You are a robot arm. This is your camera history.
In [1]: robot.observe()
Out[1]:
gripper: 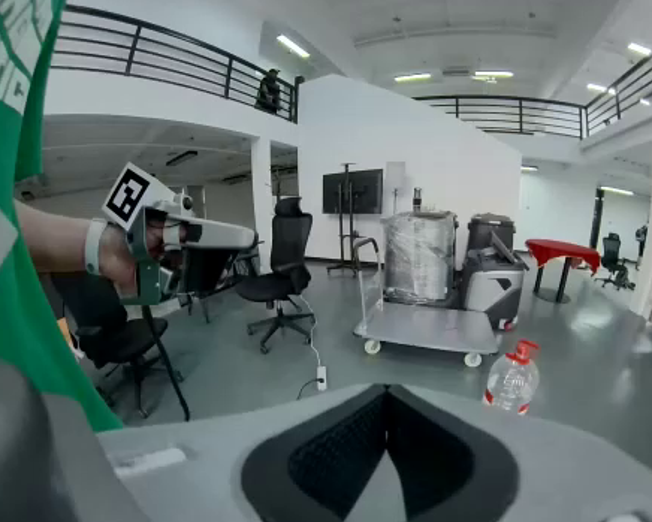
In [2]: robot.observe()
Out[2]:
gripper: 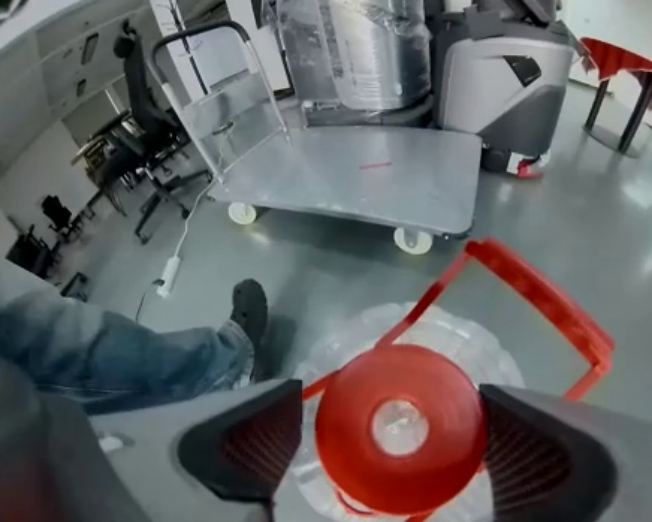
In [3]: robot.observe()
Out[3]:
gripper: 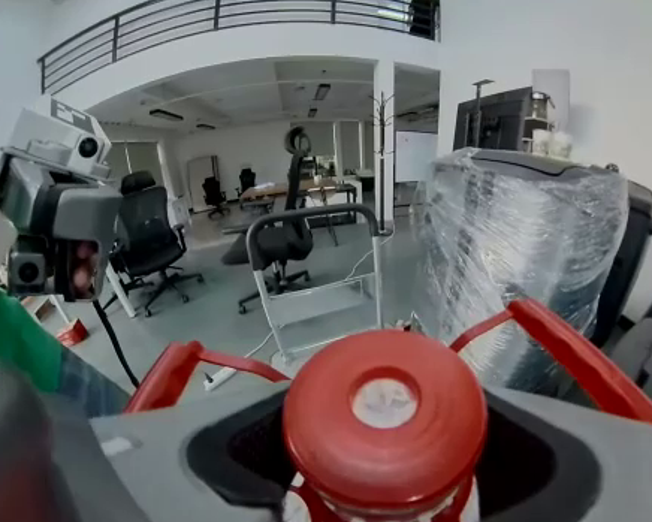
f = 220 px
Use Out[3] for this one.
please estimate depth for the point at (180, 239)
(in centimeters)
200 cm
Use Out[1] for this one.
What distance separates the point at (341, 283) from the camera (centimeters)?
340 cm
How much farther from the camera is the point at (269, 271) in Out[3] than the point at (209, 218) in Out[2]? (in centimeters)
107 cm
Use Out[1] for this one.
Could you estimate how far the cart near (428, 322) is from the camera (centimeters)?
168 cm
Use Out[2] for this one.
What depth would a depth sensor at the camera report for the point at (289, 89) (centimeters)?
294 cm
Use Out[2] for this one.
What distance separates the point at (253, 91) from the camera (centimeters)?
99 cm
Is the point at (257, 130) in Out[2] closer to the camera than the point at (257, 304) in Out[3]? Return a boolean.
false
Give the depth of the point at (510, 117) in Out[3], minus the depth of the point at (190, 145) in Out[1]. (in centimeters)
-266 cm
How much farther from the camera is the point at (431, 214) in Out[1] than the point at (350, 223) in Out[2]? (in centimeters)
104 cm
